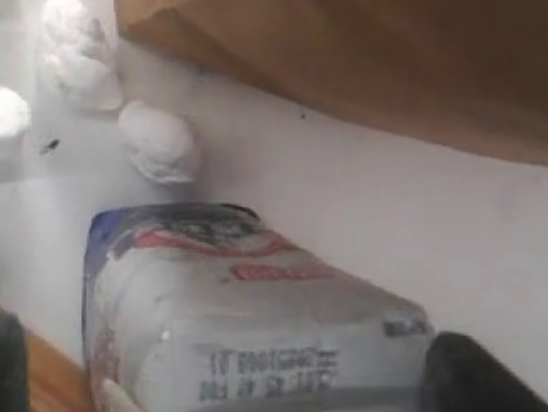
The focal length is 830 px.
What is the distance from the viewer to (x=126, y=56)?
0.206 meters

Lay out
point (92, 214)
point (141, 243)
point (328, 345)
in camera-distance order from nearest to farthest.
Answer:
point (328, 345), point (141, 243), point (92, 214)

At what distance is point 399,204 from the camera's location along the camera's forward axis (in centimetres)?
23.4

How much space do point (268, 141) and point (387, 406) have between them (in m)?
0.114

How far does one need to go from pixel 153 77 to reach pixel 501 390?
0.437ft

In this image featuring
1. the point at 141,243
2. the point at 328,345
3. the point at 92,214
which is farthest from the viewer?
the point at 92,214

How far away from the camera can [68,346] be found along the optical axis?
0.688 feet

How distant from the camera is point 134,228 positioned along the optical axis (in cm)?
18.2

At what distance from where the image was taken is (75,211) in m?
0.207

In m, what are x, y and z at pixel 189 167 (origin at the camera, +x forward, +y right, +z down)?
(0.211, -0.022, -0.010)

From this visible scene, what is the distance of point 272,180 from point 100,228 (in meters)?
0.049

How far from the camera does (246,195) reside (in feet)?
0.723

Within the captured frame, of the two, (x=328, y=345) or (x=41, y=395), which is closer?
(x=328, y=345)

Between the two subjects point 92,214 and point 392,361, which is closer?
point 392,361

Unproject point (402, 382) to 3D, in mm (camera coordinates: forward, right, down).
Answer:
(117, 17, 24)

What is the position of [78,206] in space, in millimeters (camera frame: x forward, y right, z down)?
(207, -49, 0)

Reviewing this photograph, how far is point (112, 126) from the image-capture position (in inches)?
8.15

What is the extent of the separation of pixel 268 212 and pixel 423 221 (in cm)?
4.5

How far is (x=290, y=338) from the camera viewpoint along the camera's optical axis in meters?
0.111

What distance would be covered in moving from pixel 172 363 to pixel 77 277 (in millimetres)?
107

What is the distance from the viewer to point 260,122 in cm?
21.9

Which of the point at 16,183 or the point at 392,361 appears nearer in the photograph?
the point at 392,361
